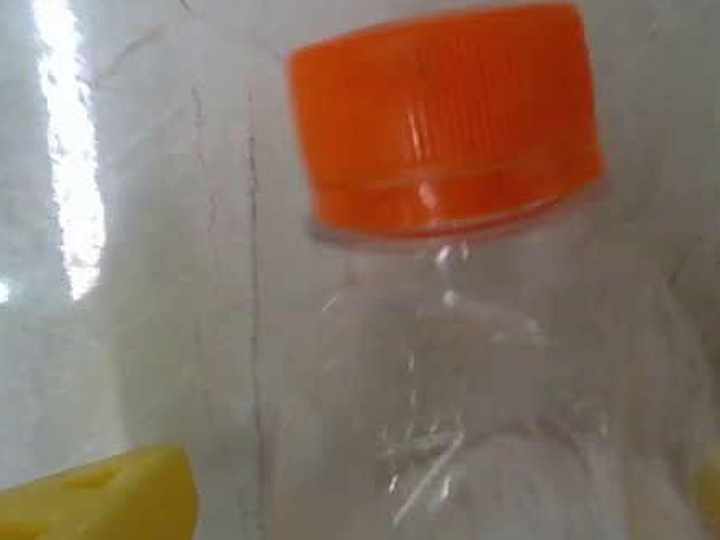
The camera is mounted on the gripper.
Work out how far the gripper fingertips are from the orange cap. Report lengths in millimetres. 52 mm
